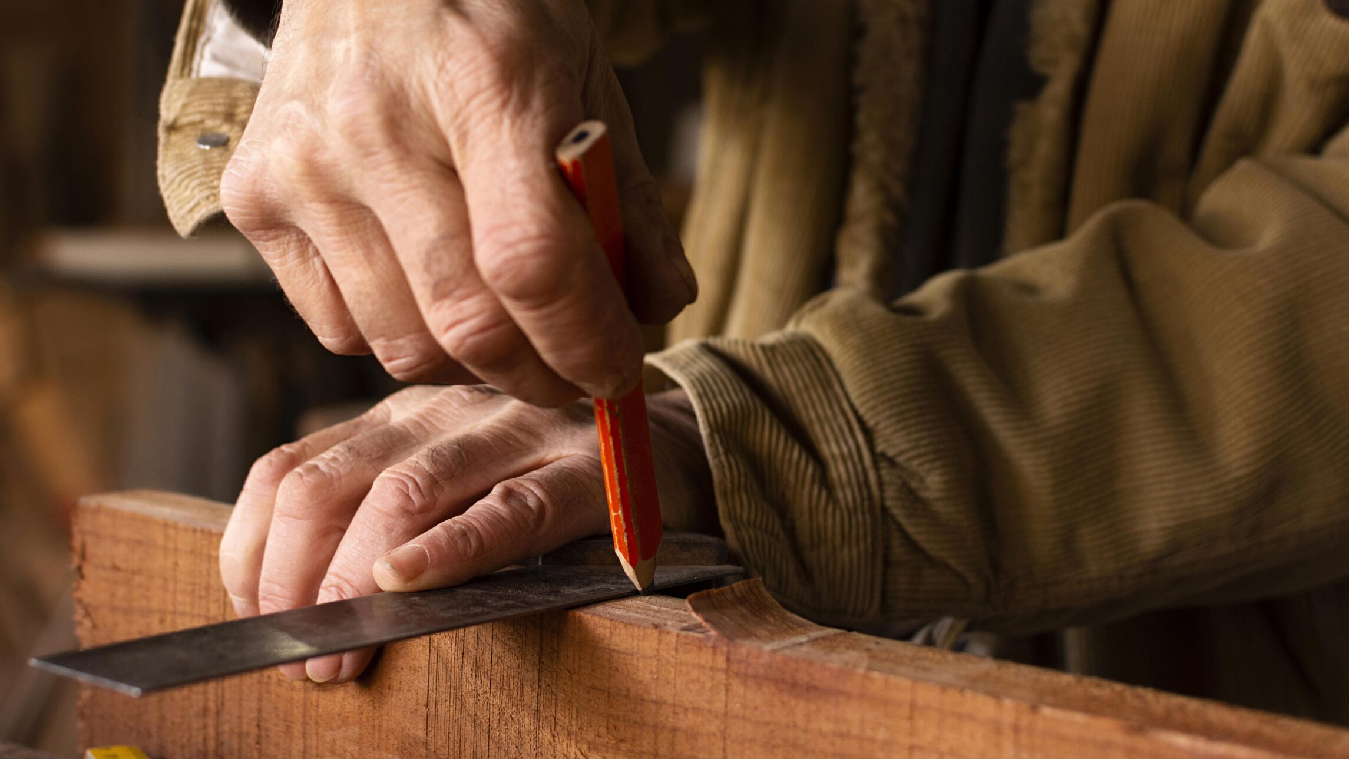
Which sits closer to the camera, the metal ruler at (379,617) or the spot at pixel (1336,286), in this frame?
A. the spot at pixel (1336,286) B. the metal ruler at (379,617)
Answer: B
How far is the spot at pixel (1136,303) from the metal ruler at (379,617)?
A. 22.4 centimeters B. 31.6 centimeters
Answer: B
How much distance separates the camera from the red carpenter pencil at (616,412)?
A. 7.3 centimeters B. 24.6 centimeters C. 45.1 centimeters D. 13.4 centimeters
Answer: C
